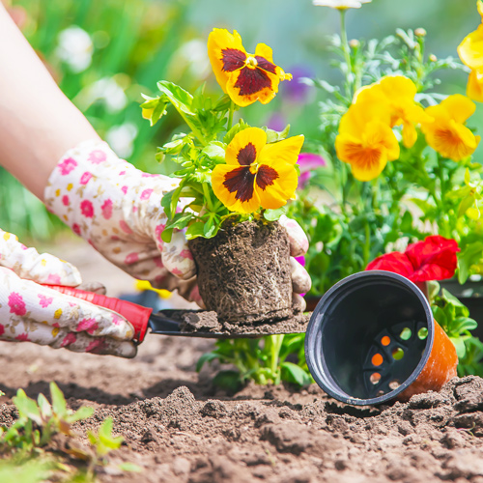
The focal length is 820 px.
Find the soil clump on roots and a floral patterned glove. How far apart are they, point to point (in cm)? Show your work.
Soil clump on roots: at (245, 272), depth ≈ 54.9 cm
Floral patterned glove: at (133, 217), depth ≈ 59.9 cm
Gap across the image ≈ 9.0 cm
Depth gap = 59.9 − 54.9 = 5.0 cm
Straight-line distance = √(gap across the image² + depth gap²) = √(9.0² + 5.0²) = 10.3 cm
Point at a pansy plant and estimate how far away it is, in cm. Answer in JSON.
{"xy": [226, 147], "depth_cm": 53.7}
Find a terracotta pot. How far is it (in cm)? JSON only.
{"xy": [377, 340], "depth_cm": 58.1}
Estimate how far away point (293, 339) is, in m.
0.65
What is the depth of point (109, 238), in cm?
62.7
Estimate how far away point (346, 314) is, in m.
0.57
